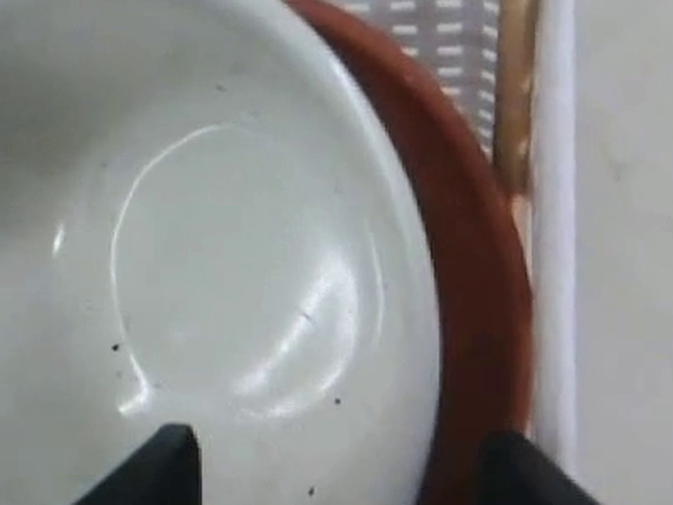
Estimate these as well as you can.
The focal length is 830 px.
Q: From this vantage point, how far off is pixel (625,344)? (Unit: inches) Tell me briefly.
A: The distance from the camera to pixel (625,344) is 8.2 in.
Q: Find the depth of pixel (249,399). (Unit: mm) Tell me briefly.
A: From where the picture was taken, pixel (249,399) is about 181 mm away.
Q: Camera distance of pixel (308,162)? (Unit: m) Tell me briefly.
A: From the viewpoint of this photo, pixel (308,162) is 0.178 m away.
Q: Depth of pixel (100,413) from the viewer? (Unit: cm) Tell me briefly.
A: The depth of pixel (100,413) is 18.6 cm.
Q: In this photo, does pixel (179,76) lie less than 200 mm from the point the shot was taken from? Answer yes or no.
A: yes
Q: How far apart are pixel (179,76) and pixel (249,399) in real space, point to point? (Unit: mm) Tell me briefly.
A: Pixel (179,76) and pixel (249,399) sit about 71 mm from each other.
